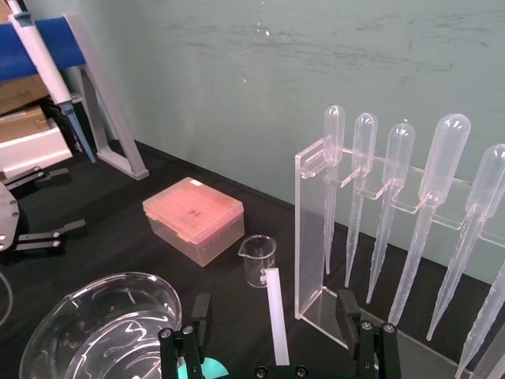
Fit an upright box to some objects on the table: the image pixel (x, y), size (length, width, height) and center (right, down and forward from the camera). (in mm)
small glass beaker: [257, 251], [40, 38, 49], [6, 83, 359] mm

